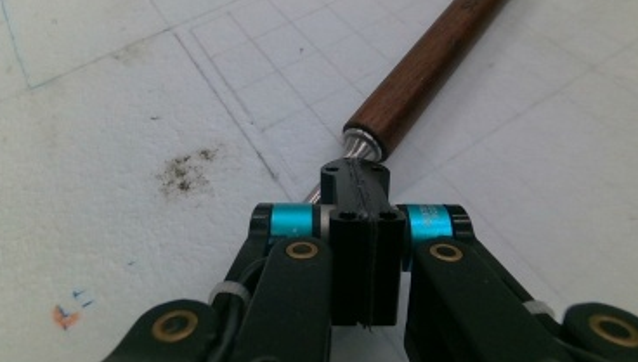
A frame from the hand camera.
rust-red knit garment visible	No
